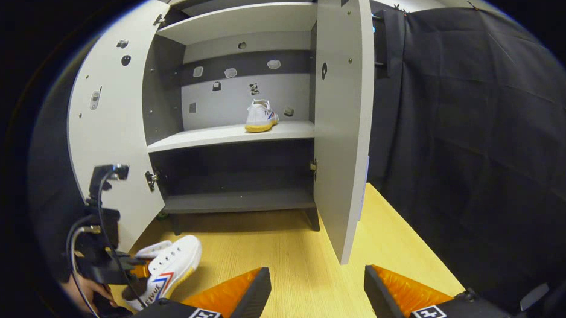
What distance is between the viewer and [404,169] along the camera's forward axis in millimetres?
960

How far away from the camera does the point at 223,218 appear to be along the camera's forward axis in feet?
2.053

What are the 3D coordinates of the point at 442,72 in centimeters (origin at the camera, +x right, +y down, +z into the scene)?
(75.8, -55.2, 62.9)

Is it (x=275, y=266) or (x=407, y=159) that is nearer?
(x=275, y=266)

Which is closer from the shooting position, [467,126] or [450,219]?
[467,126]

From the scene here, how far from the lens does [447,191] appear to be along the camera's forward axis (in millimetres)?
676

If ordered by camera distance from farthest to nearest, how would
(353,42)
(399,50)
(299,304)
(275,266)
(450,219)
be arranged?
(399,50), (450,219), (275,266), (299,304), (353,42)

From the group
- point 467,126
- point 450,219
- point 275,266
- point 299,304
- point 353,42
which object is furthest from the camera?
point 450,219

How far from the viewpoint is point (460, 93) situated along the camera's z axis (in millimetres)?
559

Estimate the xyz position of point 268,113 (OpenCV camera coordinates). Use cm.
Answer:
(-3.7, -12.8, 46.0)

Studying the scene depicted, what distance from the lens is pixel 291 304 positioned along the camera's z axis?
292 millimetres

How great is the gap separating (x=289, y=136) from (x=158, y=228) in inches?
23.40

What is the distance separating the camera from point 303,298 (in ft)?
1.005

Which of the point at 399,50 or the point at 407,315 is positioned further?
the point at 399,50

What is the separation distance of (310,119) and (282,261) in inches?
20.13

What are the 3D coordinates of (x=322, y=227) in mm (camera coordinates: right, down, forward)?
(120, 242, 553)

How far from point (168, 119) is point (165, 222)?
0.420 metres

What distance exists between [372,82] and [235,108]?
59.3 cm

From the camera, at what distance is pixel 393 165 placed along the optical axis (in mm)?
1039

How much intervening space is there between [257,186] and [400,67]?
107.6 centimetres

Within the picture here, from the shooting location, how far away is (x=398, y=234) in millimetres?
488

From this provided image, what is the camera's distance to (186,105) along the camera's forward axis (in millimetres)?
668

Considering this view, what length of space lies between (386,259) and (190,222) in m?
0.652
